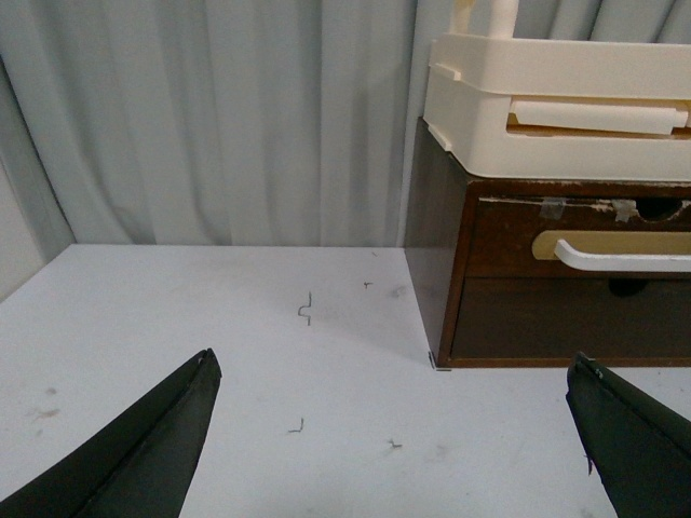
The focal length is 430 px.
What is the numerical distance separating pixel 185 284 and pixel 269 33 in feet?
1.154

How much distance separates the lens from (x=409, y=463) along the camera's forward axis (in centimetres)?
37.2

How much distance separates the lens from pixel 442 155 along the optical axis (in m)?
0.448

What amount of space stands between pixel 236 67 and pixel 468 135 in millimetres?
335

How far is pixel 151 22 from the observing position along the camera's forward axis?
0.523 metres

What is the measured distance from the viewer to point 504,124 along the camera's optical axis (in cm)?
34.4

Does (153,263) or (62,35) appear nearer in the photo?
(62,35)

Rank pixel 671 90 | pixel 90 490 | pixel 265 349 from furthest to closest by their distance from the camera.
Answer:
pixel 265 349 → pixel 671 90 → pixel 90 490

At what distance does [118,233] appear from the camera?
68.9 cm

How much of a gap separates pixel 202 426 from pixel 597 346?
0.477 m

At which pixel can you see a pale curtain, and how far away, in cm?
(217, 120), 59.0 cm

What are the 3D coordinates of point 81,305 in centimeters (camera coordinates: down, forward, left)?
(5.4, 56.5, 34.8)

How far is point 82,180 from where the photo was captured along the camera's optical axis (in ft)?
2.072

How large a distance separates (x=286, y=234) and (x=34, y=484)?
2.088ft

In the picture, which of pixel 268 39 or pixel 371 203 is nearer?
pixel 268 39

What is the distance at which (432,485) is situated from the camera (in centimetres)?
35.5

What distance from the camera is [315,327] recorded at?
53.2cm

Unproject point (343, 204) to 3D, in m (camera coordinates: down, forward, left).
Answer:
(-0.093, 0.661, 0.002)
